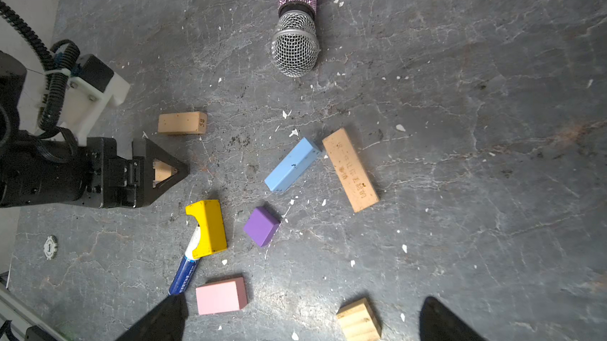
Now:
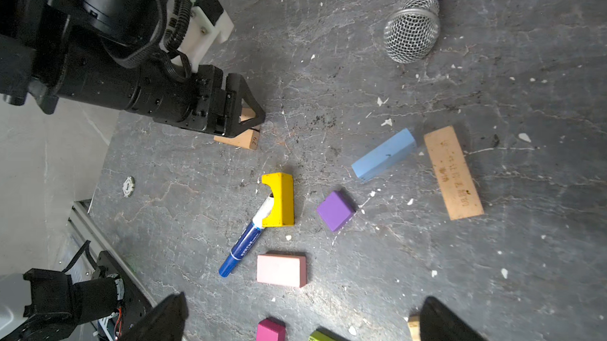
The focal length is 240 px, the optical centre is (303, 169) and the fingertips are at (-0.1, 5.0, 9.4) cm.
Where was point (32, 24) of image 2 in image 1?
out of view
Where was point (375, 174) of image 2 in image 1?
[289, 183]
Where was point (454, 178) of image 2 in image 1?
[351, 174]
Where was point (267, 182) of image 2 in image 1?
[192, 213]
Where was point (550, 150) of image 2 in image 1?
[420, 135]
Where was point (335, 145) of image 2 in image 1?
[252, 162]
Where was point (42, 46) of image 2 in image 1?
out of view
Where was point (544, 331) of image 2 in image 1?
[439, 290]
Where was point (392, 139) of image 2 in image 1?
[294, 149]
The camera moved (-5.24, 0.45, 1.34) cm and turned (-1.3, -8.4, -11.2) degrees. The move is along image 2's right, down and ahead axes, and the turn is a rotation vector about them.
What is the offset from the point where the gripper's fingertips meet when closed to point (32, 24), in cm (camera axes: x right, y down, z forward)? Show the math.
Match in image 1: out of view, so can't triangulate
Depth by eye ≈ 15.1 cm
Right of the camera ≈ -17.1 cm
Down from the camera ≈ -8.6 cm
From the fingertips = (right, down, depth) - fingertips = (-17.1, -8.6, 15.1) - (-0.1, 5.0, 9.4) = (-17.0, -13.6, 5.7) cm
Is that point where the fingertips would close? no
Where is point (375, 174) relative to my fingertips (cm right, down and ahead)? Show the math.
Match in image 1: (289, 183)
Lens distortion: small
Corrected for the turn = (289, 183) rotated by (1.3, 8.4, 11.2) degrees = (322, 178)
Disparity in x = 322 - 375 = -53 px
Pixels from centre = 322 - 303 = 19 px
Depth = (focal length · move right - pixels from centre · move ahead) / disparity = (240 · (-5.24) - 19 · 1.34) / (-53) = (-1257.6 - 25.46) / (-53) = -1283.06 / (-53) = 24.2 cm
Right of the camera = (x - centre x) · depth / focal length = (375 - 303) · 24.2 / 240 = 7.3 cm
Down from the camera = (y - centre y) · depth / focal length = (174 - 169) · 24.2 / 240 = 0.5 cm
From the fingertips = (right, down, depth) - fingertips = (7.3, 0.5, 24.2) - (-0.1, 5.0, 9.4) = (7.4, -4.5, 14.8) cm
Is that point where the fingertips would close? no
